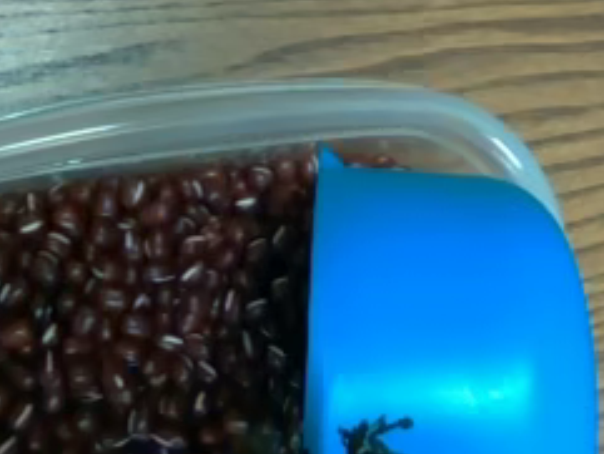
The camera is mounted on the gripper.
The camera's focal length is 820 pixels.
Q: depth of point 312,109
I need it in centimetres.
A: 16.5 centimetres
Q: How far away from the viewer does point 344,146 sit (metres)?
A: 0.187 metres
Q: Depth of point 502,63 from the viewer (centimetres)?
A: 26.4 centimetres
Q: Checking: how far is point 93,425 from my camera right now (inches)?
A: 6.9 inches
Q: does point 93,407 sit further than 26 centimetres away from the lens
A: no
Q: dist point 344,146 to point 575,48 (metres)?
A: 0.129 metres
